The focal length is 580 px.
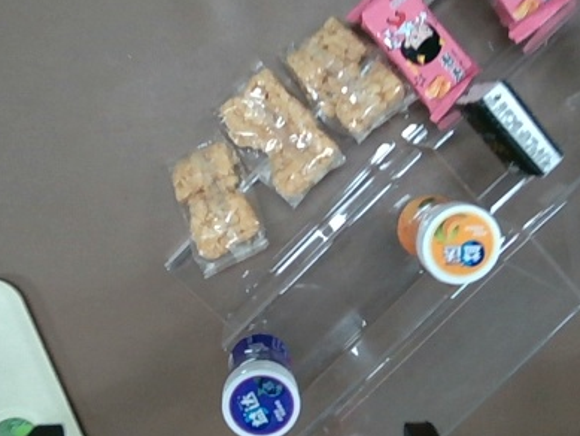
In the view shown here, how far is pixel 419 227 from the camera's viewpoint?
0.400 m

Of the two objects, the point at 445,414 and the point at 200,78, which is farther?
the point at 445,414

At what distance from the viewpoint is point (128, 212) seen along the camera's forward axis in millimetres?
551

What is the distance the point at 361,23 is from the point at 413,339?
30.3 centimetres

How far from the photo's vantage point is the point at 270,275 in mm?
559

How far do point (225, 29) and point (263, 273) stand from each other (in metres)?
0.233

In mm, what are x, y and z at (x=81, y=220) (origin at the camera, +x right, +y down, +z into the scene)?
(-202, 2, 550)

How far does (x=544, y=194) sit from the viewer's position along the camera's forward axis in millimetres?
496

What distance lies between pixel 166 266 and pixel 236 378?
191mm

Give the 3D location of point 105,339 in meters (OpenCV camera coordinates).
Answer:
(-0.185, 0.121, 0.566)

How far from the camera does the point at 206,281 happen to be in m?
0.561

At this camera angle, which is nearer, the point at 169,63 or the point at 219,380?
the point at 169,63

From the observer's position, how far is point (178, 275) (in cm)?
56.0

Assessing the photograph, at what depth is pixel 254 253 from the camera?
1.666 feet

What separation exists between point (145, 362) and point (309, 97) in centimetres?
30.4

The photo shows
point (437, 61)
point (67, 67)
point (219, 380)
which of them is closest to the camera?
point (437, 61)

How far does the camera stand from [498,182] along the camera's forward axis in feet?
1.793

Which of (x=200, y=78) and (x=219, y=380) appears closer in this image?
(x=200, y=78)

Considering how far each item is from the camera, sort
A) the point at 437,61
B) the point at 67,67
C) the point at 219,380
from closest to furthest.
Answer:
1. the point at 437,61
2. the point at 67,67
3. the point at 219,380

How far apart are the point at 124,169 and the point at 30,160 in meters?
0.090

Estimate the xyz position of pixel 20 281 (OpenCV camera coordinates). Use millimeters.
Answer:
(-266, 62, 556)

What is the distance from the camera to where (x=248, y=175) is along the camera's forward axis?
1.741ft
